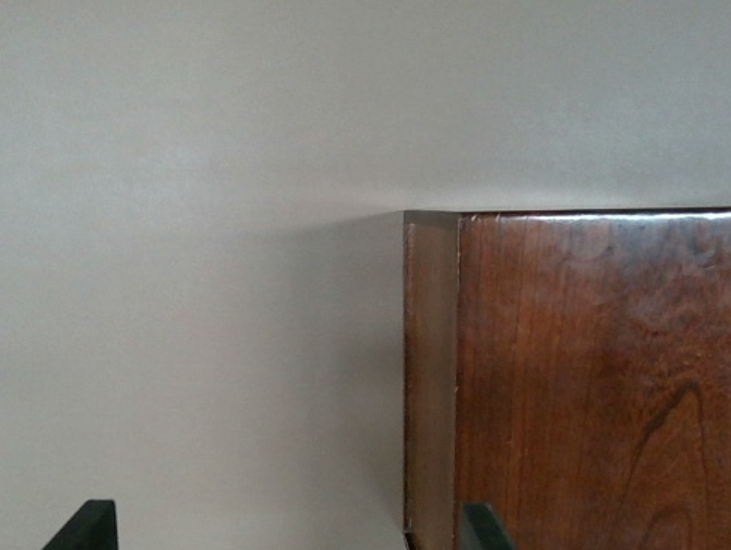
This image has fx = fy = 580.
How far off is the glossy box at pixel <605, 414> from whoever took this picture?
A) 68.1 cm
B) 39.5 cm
B

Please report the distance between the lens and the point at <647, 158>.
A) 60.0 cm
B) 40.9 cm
A

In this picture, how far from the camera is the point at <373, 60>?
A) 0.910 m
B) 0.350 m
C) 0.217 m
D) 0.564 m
D

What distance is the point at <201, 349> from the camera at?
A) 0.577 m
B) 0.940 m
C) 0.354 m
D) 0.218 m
A

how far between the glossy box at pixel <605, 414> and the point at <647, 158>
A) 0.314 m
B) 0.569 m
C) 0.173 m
A

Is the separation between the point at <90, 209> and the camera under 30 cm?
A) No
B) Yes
A

